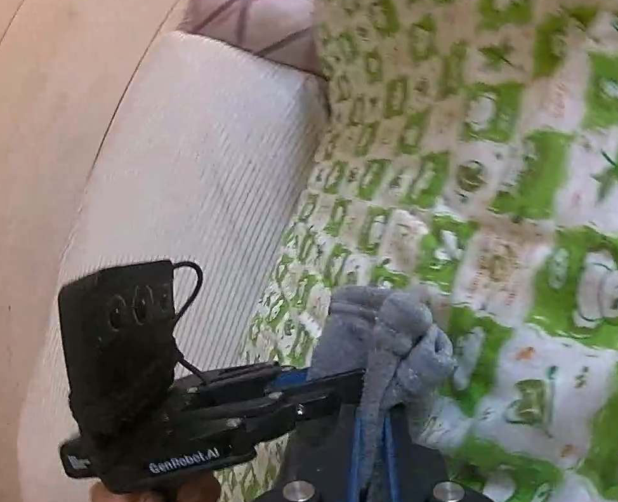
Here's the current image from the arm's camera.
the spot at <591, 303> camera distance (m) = 0.098
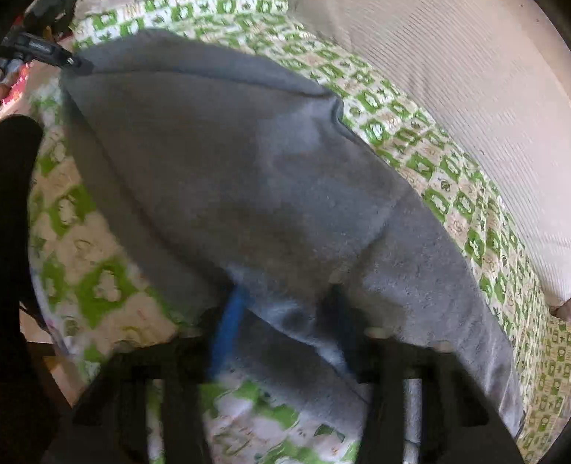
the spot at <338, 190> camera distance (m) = 0.160
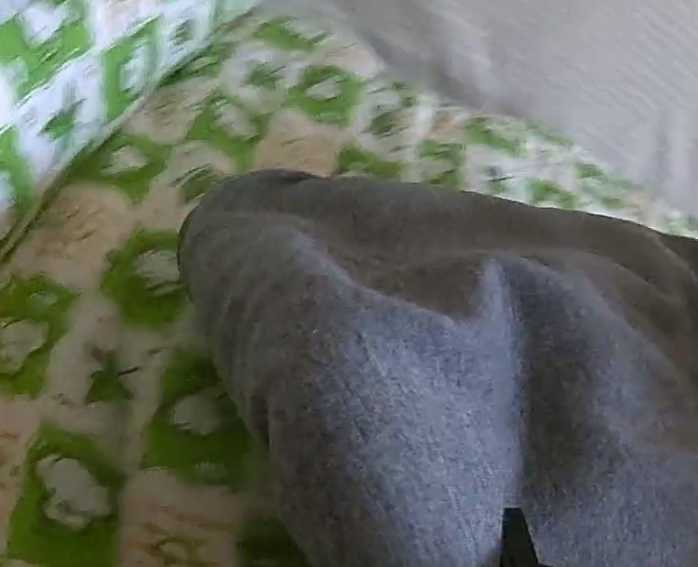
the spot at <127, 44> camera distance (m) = 0.207
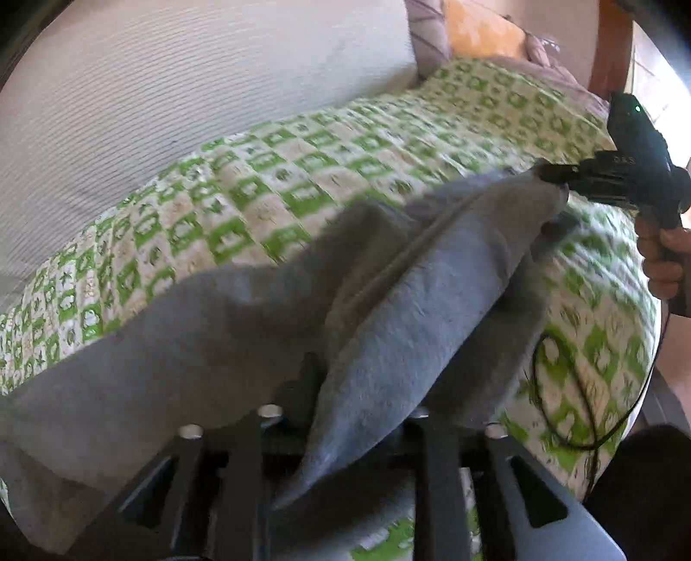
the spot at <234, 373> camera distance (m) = 0.131
